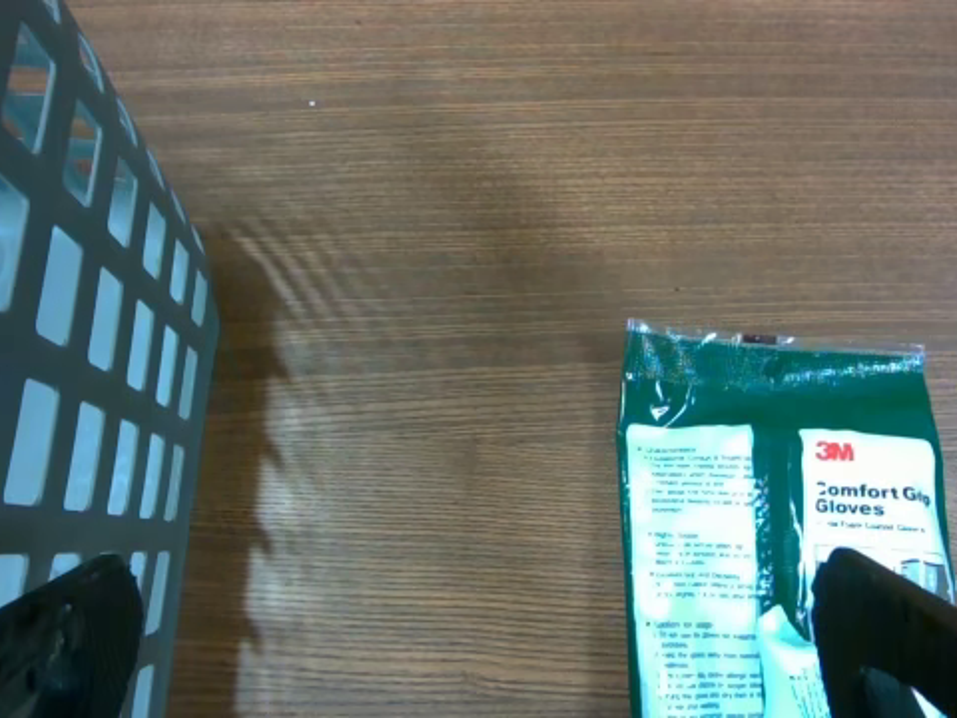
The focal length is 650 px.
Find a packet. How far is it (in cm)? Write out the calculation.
Location: (780, 455)
Endpoints: (623, 524), (944, 507)
Size in pixels = sqrt((944 - 623)^2 + (524 - 507)^2) = 321 px
True size ≈ 13.3 cm
Distance from the camera = focal length * true size / size in pixels = 650 * 13.3 / 321 = 26.9 cm
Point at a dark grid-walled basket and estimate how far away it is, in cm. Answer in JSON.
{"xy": [30, 318], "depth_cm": 14.2}
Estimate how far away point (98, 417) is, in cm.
17.3
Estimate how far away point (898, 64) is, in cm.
34.0
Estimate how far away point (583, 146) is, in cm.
32.7
